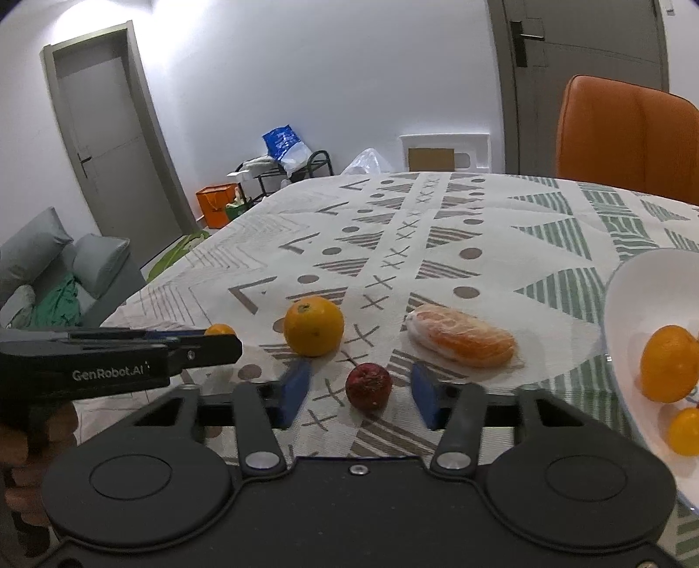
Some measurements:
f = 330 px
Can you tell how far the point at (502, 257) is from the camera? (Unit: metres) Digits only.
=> 0.245
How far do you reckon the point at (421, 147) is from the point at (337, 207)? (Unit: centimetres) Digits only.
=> 136.0
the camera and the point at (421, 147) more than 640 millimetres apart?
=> yes
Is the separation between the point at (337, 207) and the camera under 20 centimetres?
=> no
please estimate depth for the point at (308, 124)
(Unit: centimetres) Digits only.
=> 176.7
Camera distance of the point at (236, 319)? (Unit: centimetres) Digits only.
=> 25.5
